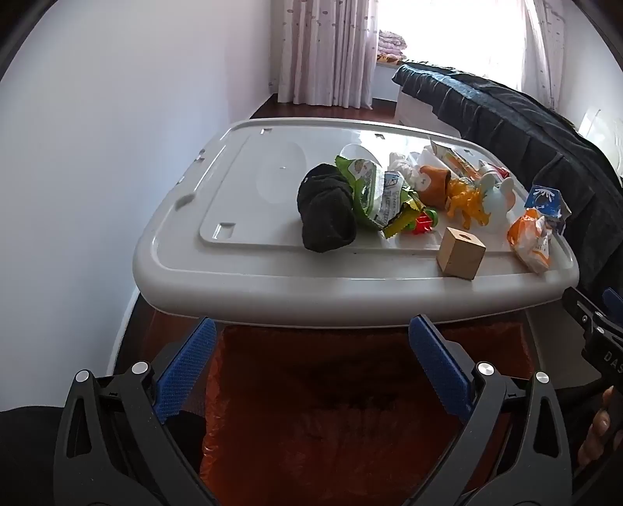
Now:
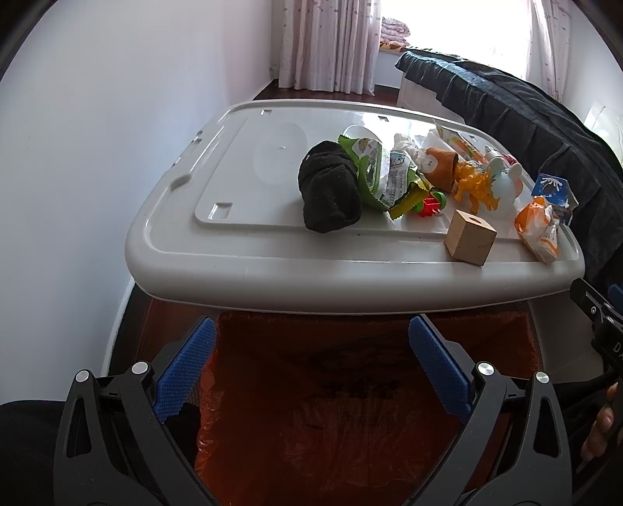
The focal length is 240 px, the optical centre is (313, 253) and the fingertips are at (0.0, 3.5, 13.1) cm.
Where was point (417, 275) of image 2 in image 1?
[411, 290]
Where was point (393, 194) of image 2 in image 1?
[386, 214]
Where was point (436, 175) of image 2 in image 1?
[429, 193]
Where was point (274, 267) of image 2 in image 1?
[276, 284]
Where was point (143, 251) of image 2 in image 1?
[151, 267]
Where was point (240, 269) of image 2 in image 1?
[244, 286]
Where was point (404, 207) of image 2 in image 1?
[397, 226]
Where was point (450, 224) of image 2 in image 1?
[441, 240]
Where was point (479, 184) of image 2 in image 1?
[470, 201]
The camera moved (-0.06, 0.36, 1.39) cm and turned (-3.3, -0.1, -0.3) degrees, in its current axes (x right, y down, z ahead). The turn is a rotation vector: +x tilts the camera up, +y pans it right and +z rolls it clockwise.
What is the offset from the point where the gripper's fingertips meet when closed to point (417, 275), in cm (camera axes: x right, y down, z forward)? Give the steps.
Match in image 1: (411, 290)
Lens distortion: small
Corrected for the turn = (411, 290) rotated by (3.3, 0.1, 0.3) degrees = (411, 276)
Parallax in x = 411 - 417 = -6 px, too small to triangulate
Estimated depth ≈ 17.3 cm
Right of the camera ≈ 8.0 cm
Down from the camera ≈ 1.7 cm
From the fingertips = (right, down, depth) - fingertips = (8.0, 1.7, 17.3) - (0.0, 3.5, 13.1) = (8.0, -1.8, 4.2) cm
Would the fingertips close on that exact spot? no
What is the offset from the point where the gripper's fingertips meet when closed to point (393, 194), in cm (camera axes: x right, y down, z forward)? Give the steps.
Match in image 1: (386, 214)
Lens distortion: small
Corrected for the turn = (386, 214) rotated by (3.3, 0.1, 0.3) degrees = (388, 200)
Parallax in y = 200 - 194 = 6 px, too small to triangulate
Estimated depth ≈ 20.0 cm
Right of the camera ≈ 7.1 cm
Down from the camera ≈ -5.3 cm
From the fingertips = (right, down, depth) - fingertips = (7.1, -5.3, 20.0) - (0.0, 3.5, 13.1) = (7.1, -8.8, 6.9) cm
Would the fingertips close on that exact spot? no
